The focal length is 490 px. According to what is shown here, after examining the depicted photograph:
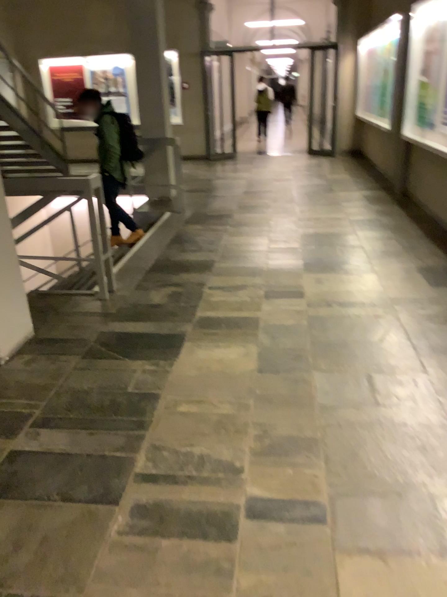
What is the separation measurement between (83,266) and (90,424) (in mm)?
2057

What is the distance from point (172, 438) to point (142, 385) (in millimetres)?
496

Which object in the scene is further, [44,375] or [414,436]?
[44,375]

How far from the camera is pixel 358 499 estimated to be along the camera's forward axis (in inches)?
71.2

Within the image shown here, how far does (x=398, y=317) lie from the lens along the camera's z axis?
3.23 metres

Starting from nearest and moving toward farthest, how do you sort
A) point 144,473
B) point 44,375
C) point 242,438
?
point 144,473 → point 242,438 → point 44,375

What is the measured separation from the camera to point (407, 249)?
14.6 ft

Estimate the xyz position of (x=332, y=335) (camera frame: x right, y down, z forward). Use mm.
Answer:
(678, 269, 3020)

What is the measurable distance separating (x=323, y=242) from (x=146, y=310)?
6.75 feet

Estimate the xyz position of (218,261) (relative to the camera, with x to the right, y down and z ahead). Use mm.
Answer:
(-33, -276, 4426)

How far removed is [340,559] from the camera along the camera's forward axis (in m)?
1.58

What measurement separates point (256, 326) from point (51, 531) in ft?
5.87

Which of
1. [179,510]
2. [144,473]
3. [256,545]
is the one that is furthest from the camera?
[144,473]

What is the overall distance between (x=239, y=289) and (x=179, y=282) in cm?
52

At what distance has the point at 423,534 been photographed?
166cm

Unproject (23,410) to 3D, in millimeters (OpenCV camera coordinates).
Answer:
(-972, 577, 2400)

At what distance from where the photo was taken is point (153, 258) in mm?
4574

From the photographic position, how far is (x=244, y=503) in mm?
1800

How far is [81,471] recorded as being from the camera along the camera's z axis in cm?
200

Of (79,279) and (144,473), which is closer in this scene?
(144,473)

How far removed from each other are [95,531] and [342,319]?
6.72ft

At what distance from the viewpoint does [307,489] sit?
1.85 m

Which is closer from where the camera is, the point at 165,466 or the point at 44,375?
the point at 165,466
